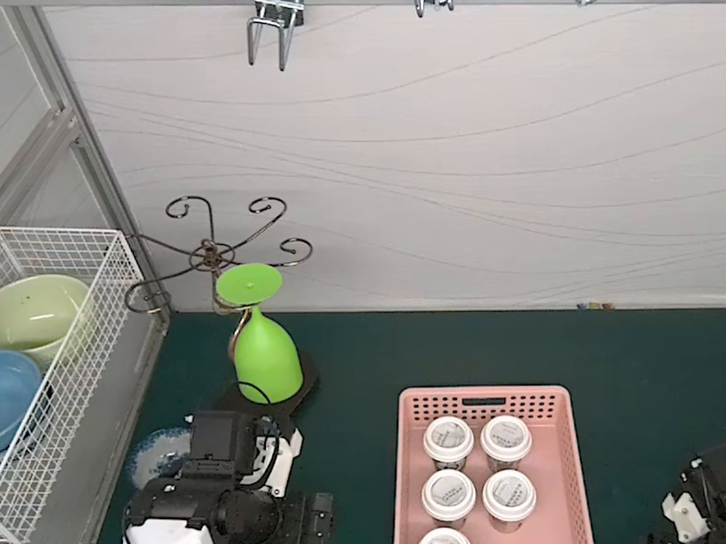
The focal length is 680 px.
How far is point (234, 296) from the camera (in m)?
0.774
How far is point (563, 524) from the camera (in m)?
0.962
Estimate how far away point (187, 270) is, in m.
0.845
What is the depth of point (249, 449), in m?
0.679
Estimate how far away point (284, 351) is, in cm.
86.8
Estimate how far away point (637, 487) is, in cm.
102.3
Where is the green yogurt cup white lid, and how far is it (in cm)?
(448, 441), 98.2 cm
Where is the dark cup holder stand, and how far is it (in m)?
(210, 255), 0.851 m
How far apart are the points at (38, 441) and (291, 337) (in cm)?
32.7
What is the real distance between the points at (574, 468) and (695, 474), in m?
0.236
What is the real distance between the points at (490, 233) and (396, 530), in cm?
54.7
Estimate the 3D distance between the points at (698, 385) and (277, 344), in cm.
69.5
